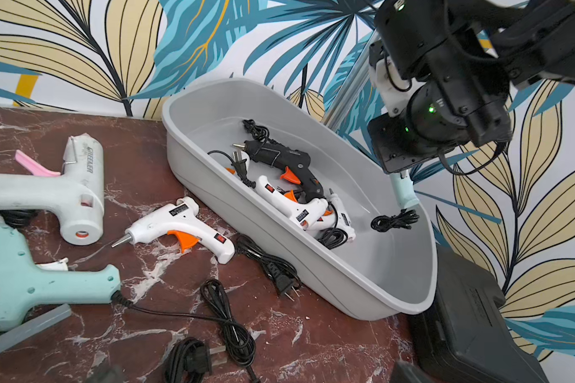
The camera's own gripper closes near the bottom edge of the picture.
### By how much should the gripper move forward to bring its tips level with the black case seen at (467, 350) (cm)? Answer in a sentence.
The approach depth from the fingertips to the black case seen at (467, 350) is about 20.1 cm.

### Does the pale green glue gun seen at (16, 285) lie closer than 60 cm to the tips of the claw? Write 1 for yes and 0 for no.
1

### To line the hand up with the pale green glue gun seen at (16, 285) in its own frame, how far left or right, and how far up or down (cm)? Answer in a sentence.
The sideways and vertical offset from the gripper's axis to the pale green glue gun seen at (16, 285) is 20.9 cm left and 7.4 cm down.

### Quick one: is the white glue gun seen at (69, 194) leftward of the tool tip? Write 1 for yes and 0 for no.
1

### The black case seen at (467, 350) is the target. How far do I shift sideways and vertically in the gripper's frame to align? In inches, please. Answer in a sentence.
To center the black case seen at (467, 350) on the tool axis, the gripper moves 11.3 in right and 9.2 in down.

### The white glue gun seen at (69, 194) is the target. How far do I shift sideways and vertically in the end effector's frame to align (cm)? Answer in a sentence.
Aligning the claw with the white glue gun seen at (69, 194) in the end effector's frame takes 20.1 cm left and 3.0 cm down.

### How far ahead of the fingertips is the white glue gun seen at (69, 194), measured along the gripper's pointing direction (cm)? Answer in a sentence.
Along the tool axis, the white glue gun seen at (69, 194) sits beyond the tool tip by 22.2 cm.

